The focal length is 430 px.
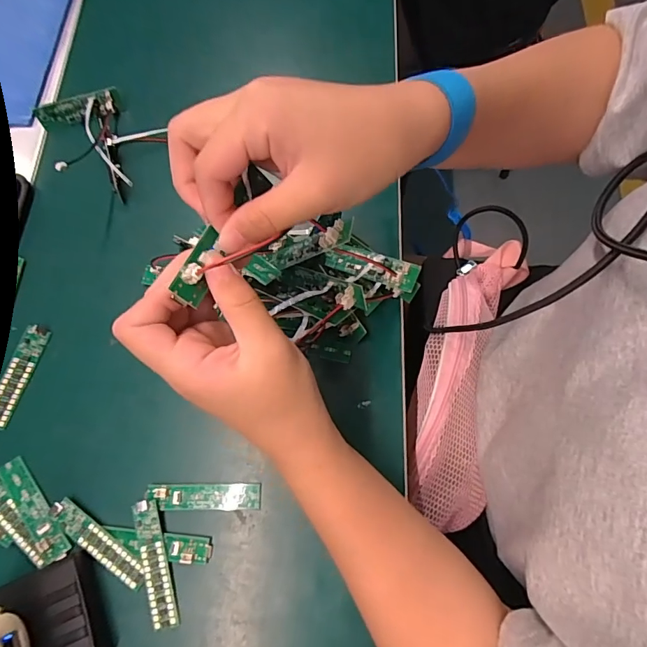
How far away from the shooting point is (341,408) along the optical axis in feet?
1.06

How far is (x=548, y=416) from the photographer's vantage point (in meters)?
0.27

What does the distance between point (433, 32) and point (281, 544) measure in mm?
850

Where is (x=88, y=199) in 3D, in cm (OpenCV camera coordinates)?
(-22.0, -11.6, 39.8)

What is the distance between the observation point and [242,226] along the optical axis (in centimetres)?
19.8

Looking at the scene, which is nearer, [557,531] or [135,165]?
[557,531]

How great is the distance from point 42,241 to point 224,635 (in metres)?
0.36

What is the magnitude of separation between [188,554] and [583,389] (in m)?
0.28

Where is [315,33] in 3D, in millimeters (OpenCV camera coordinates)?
(-9, -321, 471)

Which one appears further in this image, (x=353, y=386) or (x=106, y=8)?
(x=106, y=8)

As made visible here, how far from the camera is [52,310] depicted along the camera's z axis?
36.3 cm

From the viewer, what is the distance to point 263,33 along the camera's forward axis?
476 millimetres

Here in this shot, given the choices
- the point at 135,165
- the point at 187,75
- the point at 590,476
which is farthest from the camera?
the point at 187,75

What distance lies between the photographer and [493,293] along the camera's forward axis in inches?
17.20

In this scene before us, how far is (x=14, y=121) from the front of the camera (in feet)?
1.42

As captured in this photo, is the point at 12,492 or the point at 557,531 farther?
the point at 12,492

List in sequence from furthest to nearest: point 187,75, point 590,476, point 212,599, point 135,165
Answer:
point 187,75 > point 135,165 > point 212,599 > point 590,476

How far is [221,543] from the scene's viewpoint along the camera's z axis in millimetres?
302

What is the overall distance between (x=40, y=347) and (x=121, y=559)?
18.1 cm

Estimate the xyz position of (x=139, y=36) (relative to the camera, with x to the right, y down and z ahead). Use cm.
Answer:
(-20.5, -31.9, 47.3)

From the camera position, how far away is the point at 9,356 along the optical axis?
347mm

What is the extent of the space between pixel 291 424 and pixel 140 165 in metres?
0.32

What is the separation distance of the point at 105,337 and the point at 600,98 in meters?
0.39
